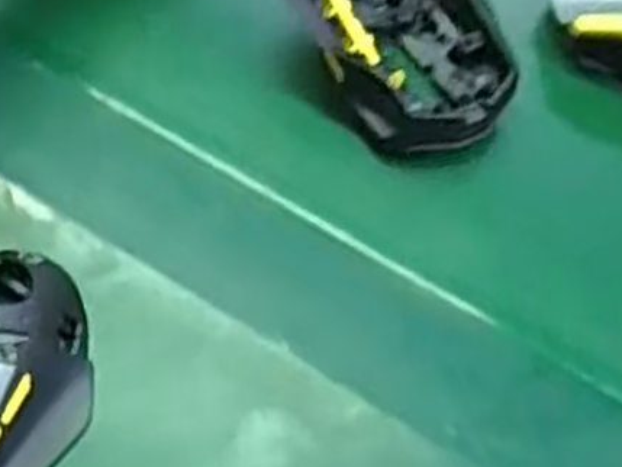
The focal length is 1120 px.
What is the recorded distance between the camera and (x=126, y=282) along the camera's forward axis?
15.56 inches

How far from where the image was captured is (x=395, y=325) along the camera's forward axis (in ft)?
1.277

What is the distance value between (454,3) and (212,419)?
0.192 m

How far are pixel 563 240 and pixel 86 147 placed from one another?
0.185 m

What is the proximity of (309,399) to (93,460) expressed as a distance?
75mm

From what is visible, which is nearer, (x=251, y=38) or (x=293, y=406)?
(x=293, y=406)

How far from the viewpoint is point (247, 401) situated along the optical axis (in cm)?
38.0

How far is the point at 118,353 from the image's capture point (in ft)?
1.266

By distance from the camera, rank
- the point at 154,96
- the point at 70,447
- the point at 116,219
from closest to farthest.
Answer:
the point at 70,447, the point at 116,219, the point at 154,96

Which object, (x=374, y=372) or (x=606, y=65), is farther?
(x=606, y=65)

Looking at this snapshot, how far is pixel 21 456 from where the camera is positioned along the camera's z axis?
36.0cm

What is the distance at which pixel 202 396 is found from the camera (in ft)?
1.244

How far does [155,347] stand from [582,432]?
148 mm

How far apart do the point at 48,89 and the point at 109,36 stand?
4.6cm

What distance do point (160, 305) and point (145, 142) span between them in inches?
2.68

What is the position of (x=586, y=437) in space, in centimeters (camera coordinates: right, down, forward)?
(9.3, 6.9, 38.2)

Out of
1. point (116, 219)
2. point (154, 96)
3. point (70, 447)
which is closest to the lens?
point (70, 447)

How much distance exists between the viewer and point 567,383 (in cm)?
39.2

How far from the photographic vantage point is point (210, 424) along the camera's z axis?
0.374 metres

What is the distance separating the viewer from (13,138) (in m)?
0.428

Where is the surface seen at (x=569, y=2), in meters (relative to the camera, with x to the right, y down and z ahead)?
(0.102, -0.092, 0.456)

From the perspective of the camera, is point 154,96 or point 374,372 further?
point 154,96

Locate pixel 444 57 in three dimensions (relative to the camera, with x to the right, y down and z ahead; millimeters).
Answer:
(52, -69, 450)
